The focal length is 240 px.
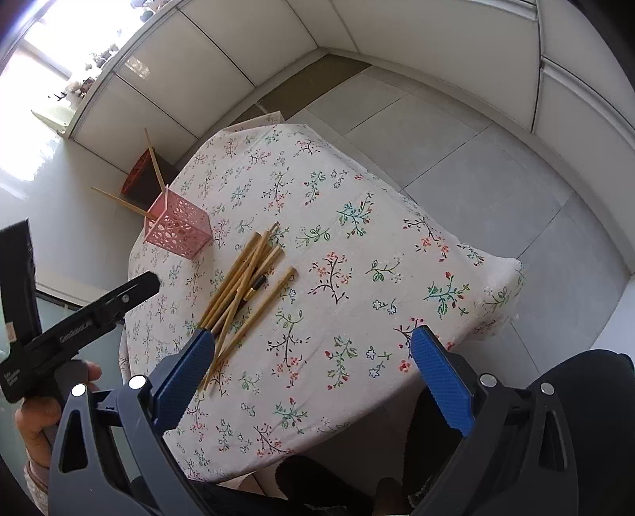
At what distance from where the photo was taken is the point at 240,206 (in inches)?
14.86

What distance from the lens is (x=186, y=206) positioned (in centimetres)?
37.0

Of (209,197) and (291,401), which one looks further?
(209,197)

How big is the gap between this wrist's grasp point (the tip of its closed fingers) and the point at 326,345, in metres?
0.118

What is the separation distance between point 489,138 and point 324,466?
2.964 ft

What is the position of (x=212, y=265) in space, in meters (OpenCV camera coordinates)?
(-0.159, 0.005, 0.364)

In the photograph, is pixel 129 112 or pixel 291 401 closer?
pixel 291 401

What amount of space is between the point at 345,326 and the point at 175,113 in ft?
4.117

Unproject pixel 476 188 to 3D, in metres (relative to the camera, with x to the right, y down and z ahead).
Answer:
(0.374, -0.170, 0.451)

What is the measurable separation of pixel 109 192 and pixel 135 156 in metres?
0.262

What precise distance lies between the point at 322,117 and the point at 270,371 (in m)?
0.838

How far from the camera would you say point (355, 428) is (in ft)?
1.401

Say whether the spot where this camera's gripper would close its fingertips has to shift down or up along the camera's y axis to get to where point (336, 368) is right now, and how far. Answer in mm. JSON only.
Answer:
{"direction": "down", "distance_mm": 67}

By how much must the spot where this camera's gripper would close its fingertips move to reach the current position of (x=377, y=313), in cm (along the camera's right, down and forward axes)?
(6.0, 1.2, 9.5)

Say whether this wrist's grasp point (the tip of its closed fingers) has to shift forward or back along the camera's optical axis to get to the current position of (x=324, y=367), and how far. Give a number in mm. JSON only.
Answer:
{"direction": "forward", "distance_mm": 101}

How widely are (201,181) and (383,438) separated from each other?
672 mm

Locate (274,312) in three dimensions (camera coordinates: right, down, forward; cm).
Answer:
(-4.5, 5.8, 28.0)

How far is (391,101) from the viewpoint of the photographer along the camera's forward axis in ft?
2.144

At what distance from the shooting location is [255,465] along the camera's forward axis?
0.223 meters

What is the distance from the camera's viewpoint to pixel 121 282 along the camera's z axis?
0.683 m

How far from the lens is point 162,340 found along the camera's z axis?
378 millimetres

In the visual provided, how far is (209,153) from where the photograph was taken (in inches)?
19.66

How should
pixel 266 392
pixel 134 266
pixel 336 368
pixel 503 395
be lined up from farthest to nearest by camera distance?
pixel 134 266
pixel 266 392
pixel 336 368
pixel 503 395

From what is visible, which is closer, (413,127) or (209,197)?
(209,197)

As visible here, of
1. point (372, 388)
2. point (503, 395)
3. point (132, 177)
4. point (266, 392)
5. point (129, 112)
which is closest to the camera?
point (503, 395)

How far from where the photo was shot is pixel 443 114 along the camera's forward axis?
54.8cm

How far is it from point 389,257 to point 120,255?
968 mm
